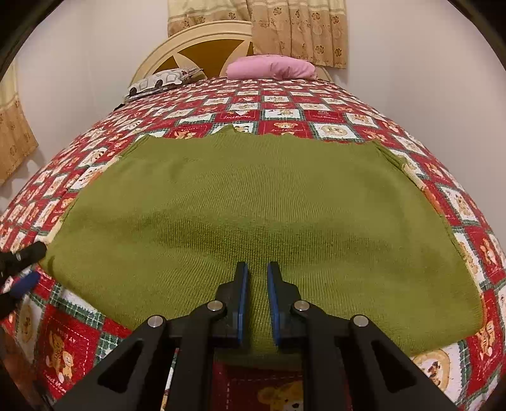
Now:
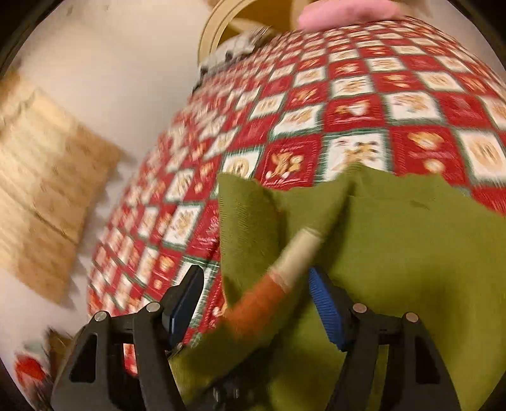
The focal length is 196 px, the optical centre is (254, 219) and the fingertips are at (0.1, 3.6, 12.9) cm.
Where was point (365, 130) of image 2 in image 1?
[243, 121]
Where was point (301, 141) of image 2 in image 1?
[197, 126]
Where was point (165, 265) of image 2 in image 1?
[66, 202]
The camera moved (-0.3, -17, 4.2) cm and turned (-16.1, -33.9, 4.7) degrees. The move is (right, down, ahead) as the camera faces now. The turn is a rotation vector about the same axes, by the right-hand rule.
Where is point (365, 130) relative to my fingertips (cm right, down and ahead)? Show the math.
In image 1: (243, 121)
Lens distortion: significant, but it mostly cancels in the depth
With the camera's turn undone = (243, 121) rotated by (16.1, 33.9, -4.7) degrees = (369, 7)
Parallax in y = 7 - 130 = -123 px
Pixels from centre = 7 - 219 = -212 px
Depth = (focal length × move down - pixels from centre × move ahead) / parallax = (196 × (-17) - (-212) × 4.2) / (-123) = (-3332 - (-890.4)) / (-123) = -2441.6 / (-123) = 19.9 cm
Right of the camera ≈ 14.1 cm
Down from the camera ≈ -11.3 cm
Offset = (right, down, depth) - fingertips = (14.1, -11.3, 19.9) - (0.1, 3.6, 12.9) = (14.0, -14.9, 7.0) cm
Between the fingers? no
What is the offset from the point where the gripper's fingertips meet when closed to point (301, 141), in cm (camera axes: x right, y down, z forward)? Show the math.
In image 1: (197, 126)
Lens distortion: too large to triangulate
Depth ≈ 25.5 cm
Right of the camera ≈ 6.6 cm
Down from the camera ≈ -11.0 cm
Offset = (right, down, depth) - fingertips = (6.6, -11.0, 25.5) - (0.1, 3.6, 12.9) = (6.5, -14.6, 12.6) cm
Between the fingers? no
